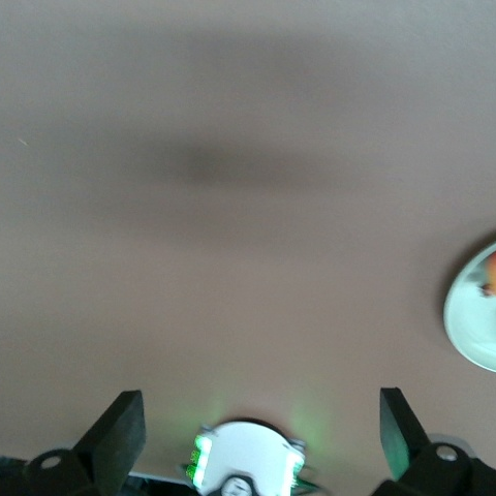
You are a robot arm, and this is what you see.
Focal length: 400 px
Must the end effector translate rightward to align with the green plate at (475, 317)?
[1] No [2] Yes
[2] Yes
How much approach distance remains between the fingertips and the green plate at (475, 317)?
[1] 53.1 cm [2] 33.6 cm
[2] 33.6 cm
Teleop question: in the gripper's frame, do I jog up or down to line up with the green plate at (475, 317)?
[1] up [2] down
[2] down
